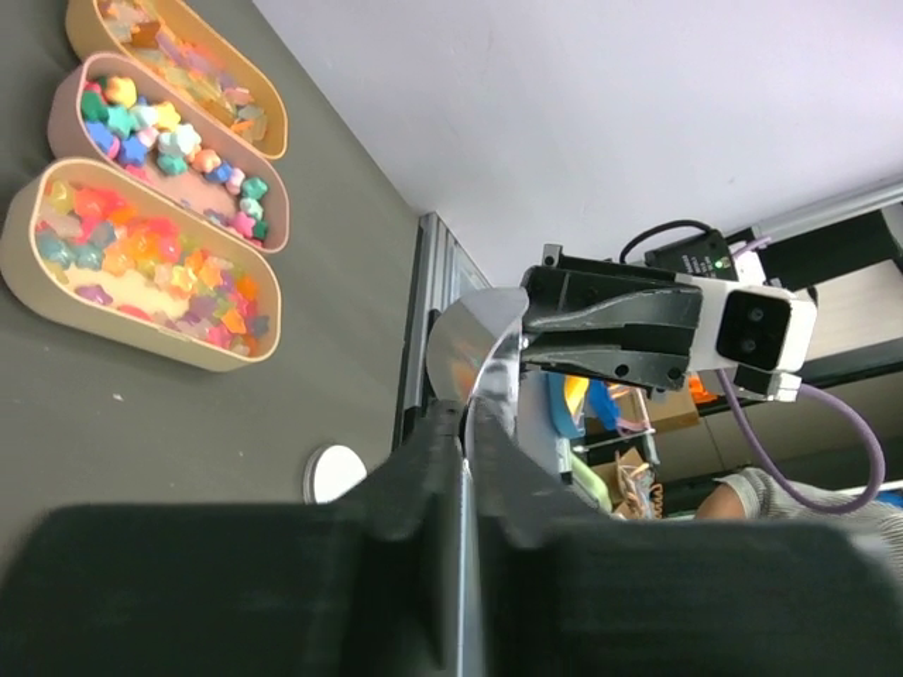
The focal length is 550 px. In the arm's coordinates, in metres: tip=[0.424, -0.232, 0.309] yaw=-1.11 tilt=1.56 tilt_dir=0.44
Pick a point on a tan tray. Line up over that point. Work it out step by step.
Tan tray: at (33, 282)
Where the gripper would land: left of the image
Offset right in the image ≈ -0.055 m (measured in the arm's xy plane; from this camera angle, the point appears right of the landing spot)
Offset up in the image ≈ 0.138 m
Image right, in the arm's axes = (cos(yaw), sin(yaw)) = (cos(-1.11), sin(-1.11)) = (0.445, -0.896)
Image up, in the arm's axes = (-sin(yaw), cos(yaw)) = (0.896, 0.445)
Move = offset right · image right + offset up · image up = -0.055 · (0.445, -0.896) + 0.138 · (0.896, 0.445) = (0.099, 0.111) m
Goal = tip + move = (0.424, -0.232) + (0.099, 0.111) = (0.523, -0.121) m
Length of the move = √(0.099² + 0.111²) = 0.149 m
Lined up to begin with (within 0.02 m)? 0.149 ≥ 0.02, so no
